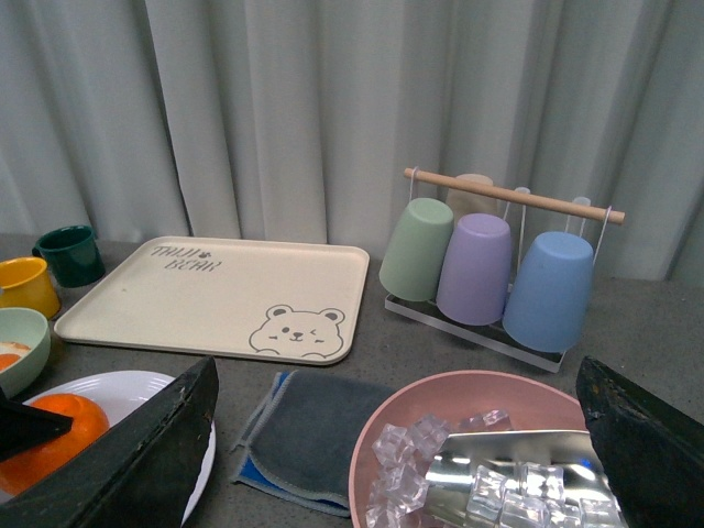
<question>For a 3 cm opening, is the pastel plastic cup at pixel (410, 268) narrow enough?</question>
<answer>No</answer>
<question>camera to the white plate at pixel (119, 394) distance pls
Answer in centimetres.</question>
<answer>Around 42.9 cm.</answer>
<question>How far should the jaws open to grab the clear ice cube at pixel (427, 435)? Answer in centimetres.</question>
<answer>About 2.4 cm across.</answer>
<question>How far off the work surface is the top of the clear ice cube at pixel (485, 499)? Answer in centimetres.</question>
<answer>Its top is 8.1 cm up.</answer>
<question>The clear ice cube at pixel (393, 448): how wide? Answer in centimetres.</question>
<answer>Looks like 2.9 cm.</answer>
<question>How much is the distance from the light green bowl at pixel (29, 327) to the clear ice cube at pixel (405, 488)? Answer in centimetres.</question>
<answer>Straight line: 47.9 cm.</answer>
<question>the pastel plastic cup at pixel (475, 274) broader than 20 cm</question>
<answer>No</answer>
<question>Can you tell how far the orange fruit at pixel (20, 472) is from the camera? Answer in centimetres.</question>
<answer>Somewhere near 31.5 cm.</answer>
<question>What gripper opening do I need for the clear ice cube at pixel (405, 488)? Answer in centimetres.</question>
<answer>I'd estimate 2.9 cm.</answer>
